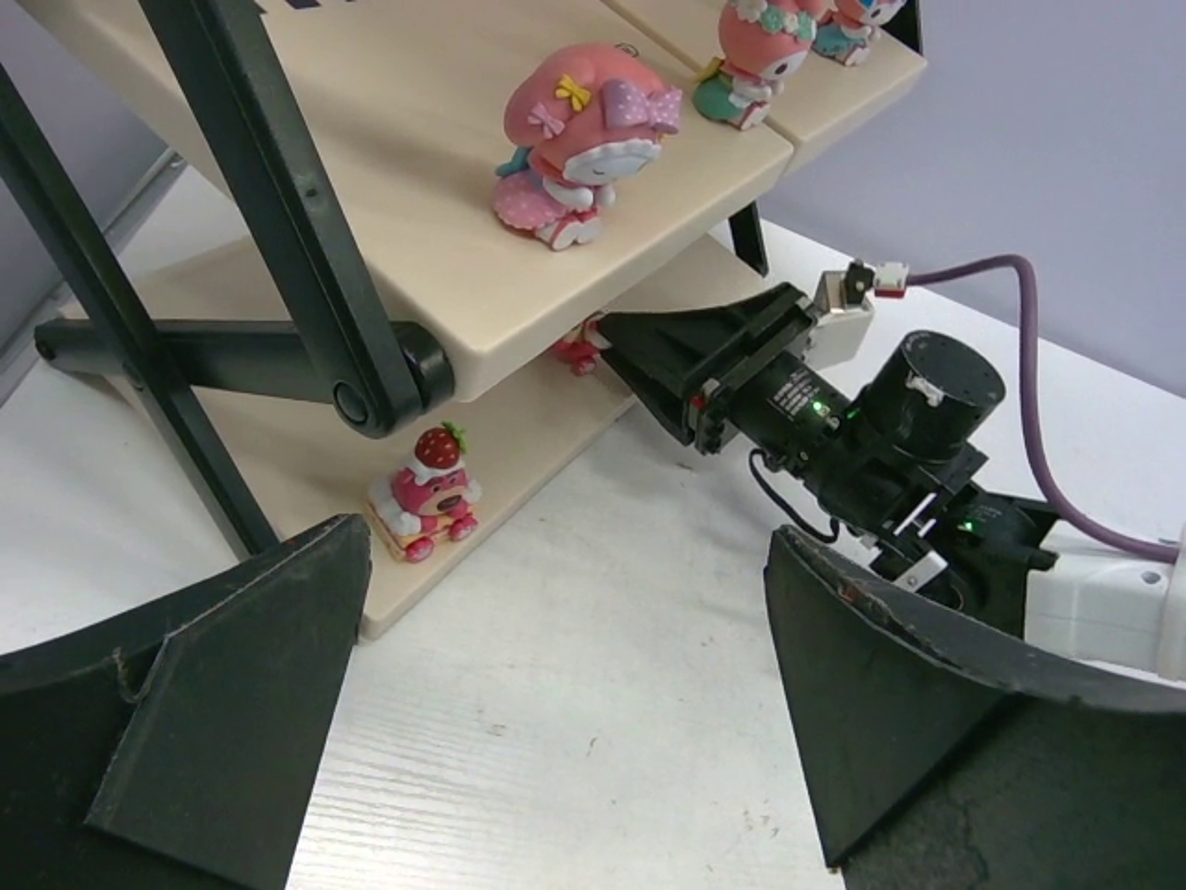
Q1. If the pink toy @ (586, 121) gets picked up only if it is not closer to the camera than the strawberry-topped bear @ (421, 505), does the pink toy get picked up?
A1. No.

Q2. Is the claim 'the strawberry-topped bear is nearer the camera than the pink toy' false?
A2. Yes.

